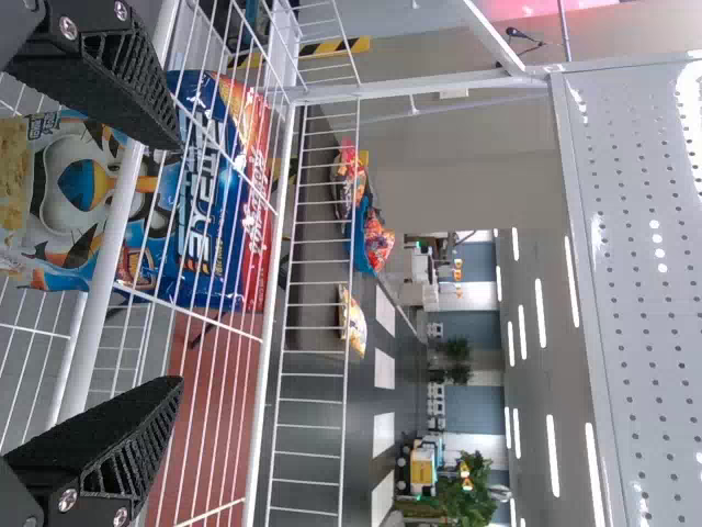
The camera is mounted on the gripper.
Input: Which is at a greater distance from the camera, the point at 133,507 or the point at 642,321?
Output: point at 642,321
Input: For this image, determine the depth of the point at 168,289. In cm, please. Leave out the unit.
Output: 44.9
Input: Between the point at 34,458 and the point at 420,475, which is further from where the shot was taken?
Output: point at 420,475
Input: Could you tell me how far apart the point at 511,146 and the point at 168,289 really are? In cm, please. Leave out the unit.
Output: 153.3
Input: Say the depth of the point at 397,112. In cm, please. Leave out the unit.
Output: 181.6
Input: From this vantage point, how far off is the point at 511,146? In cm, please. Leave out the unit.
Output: 166.9
